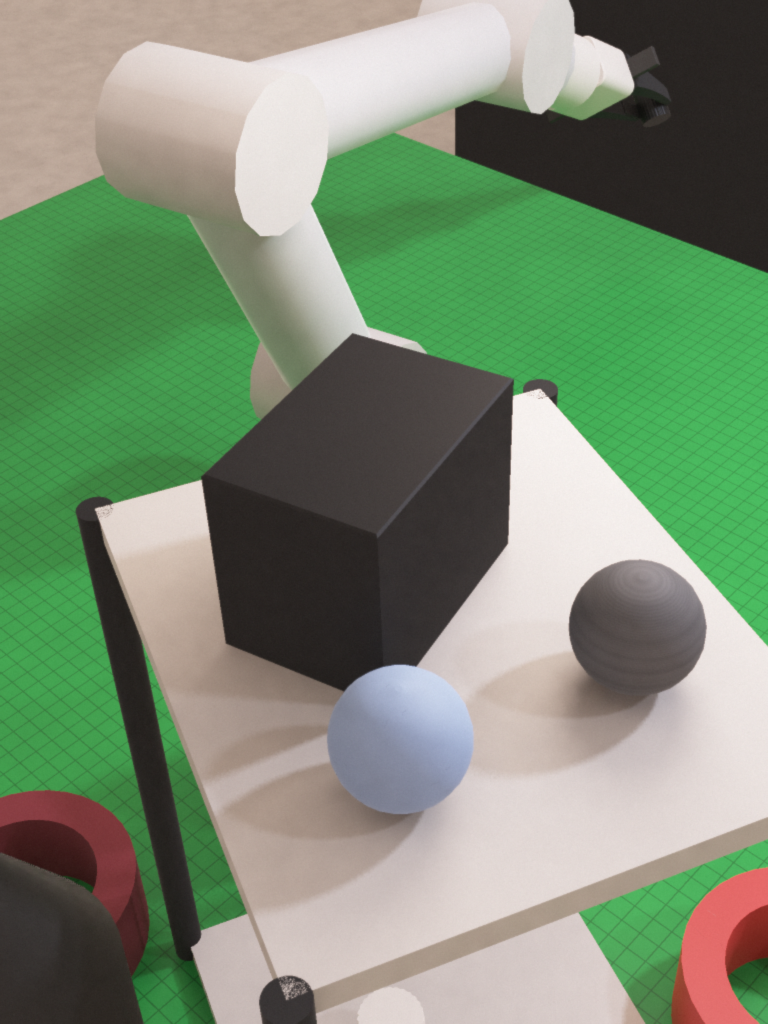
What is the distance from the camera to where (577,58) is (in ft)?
3.394

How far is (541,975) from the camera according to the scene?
68.2 cm

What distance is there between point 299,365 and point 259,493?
16.82 inches

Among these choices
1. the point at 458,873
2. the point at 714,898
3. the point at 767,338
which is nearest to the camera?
the point at 458,873

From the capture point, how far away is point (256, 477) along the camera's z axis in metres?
0.418

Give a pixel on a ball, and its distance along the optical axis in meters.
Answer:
[400, 739], 0.384 meters

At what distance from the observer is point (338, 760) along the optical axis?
394 mm

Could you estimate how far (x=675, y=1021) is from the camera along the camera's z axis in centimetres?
66.3

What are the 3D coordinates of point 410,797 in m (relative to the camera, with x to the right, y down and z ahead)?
(0.007, 0.080, 0.389)

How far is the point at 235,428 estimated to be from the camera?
41.74 inches

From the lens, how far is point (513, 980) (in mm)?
681

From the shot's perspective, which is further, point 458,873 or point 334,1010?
point 334,1010

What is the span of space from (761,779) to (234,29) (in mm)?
4070

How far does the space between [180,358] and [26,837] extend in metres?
0.506

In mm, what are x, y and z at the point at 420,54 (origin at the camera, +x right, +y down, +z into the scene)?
(22, -275, 834)

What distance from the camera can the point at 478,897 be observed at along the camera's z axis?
0.387 meters

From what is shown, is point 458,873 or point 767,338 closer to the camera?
point 458,873

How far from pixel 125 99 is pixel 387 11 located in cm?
378.1
